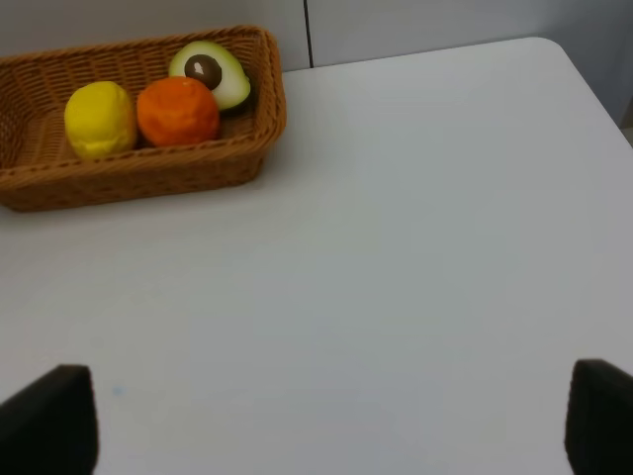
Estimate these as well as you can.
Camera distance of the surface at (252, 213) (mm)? 527 millimeters
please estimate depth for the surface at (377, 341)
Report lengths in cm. 42.8 centimeters
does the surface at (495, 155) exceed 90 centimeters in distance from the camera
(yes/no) no
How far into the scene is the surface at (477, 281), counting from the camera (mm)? 455 millimeters
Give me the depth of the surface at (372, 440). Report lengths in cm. 38.1 centimeters
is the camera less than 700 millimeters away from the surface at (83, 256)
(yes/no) yes
